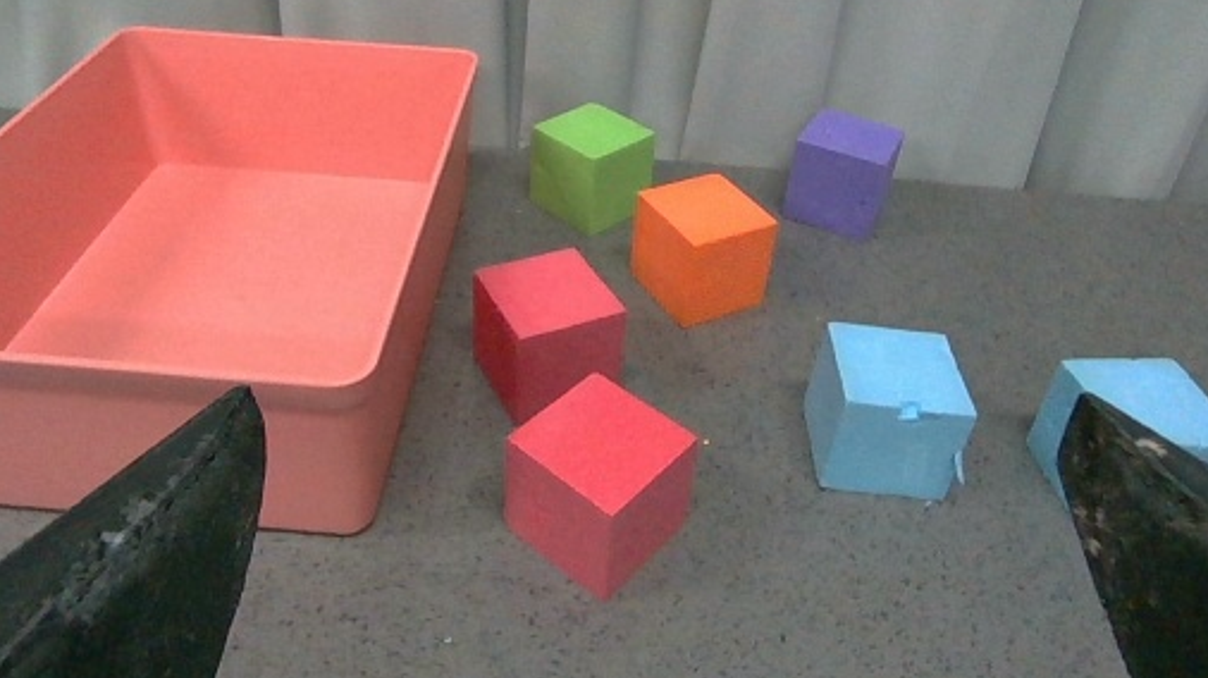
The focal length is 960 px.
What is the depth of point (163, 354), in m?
0.517
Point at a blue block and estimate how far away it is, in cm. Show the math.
Location: (889, 402)
Endpoints: (805, 402), (976, 420)
Apparent size = √((976 - 805)² + (420 - 402)²) = 172 px
Actual size ≈ 8.4 cm
Depth = focal length × actual size / apparent size = 960 × 8.4 / 172 = 46.9 cm
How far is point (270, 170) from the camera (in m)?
0.680
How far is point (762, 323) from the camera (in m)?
0.570
